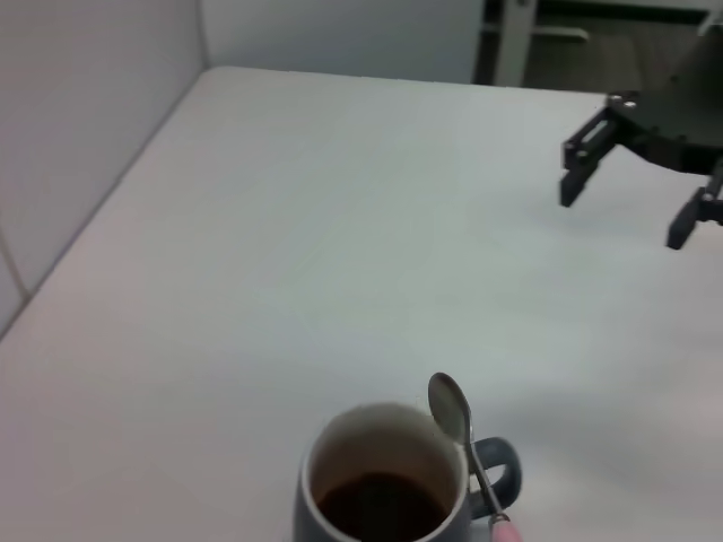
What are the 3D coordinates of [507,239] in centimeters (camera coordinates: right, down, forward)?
(13.3, -3.0, 59.8)

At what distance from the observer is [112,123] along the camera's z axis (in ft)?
2.08

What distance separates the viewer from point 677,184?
0.66 metres

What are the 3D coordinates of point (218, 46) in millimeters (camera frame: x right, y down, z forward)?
(-163, -273, 832)

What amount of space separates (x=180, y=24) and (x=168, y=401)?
0.46 meters

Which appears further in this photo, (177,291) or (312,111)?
(312,111)

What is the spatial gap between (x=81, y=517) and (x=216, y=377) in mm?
122

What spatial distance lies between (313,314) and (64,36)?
292 mm

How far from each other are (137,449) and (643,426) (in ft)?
1.07

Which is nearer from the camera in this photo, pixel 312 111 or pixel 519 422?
pixel 519 422

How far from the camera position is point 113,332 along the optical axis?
1.692ft

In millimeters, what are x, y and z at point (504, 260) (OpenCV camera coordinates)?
(126, -11, 577)

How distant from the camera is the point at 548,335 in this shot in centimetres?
51.3

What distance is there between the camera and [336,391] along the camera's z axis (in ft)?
1.55

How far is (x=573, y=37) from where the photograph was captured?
2070mm

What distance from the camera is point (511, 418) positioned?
18.00 inches

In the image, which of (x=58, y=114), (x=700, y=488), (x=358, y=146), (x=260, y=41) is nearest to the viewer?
(x=700, y=488)

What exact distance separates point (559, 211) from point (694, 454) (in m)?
0.26

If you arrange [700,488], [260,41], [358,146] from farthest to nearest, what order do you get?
[260,41], [358,146], [700,488]

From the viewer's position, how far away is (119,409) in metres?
0.46

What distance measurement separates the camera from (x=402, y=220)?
0.62m

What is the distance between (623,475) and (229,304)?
0.989 feet

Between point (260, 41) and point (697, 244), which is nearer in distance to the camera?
point (697, 244)
